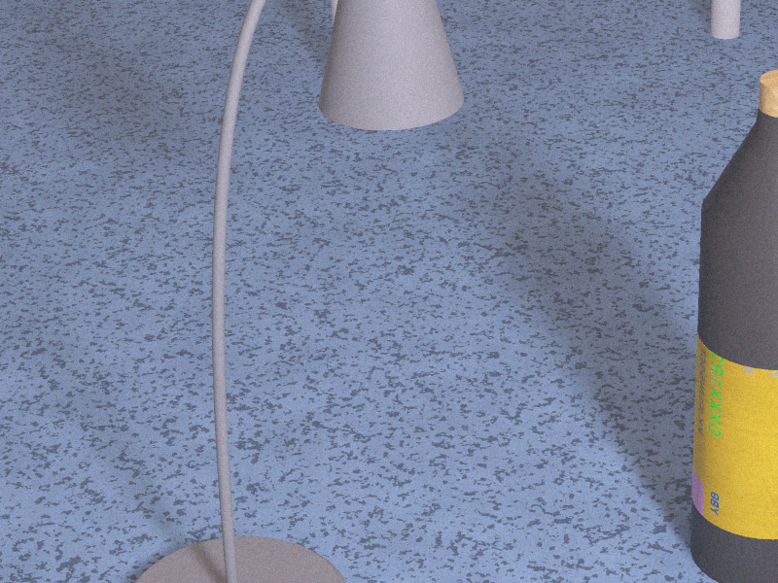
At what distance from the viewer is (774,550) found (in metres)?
1.173

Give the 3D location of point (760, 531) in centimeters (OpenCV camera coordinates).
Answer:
(21.7, 14.0, 116.8)

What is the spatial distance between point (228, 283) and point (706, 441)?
1.680 feet

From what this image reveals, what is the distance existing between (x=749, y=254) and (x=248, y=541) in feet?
1.181

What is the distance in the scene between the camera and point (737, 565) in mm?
1185

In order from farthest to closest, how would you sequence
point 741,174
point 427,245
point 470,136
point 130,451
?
point 470,136 > point 427,245 > point 130,451 > point 741,174

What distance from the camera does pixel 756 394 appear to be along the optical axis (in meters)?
1.125

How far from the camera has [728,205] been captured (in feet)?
3.589

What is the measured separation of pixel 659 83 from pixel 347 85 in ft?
2.683

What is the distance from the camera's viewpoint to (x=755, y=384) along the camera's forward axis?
1122mm

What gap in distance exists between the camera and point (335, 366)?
1.443 m

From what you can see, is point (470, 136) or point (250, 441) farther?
point (470, 136)

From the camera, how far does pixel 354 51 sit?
1.098 meters

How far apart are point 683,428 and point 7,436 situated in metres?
0.462

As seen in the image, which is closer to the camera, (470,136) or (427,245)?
(427,245)

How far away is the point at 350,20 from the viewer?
1.096m

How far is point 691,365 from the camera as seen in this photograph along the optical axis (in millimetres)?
1422

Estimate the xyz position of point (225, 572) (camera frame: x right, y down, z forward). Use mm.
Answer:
(-98, 169, 1202)

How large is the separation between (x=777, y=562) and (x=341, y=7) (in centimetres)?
41.2

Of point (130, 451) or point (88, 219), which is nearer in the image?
point (130, 451)

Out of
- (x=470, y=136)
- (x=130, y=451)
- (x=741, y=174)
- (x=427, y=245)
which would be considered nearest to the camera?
(x=741, y=174)

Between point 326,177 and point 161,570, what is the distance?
58.8 cm

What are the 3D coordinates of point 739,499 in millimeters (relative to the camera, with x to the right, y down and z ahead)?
(204, 121, 1163)
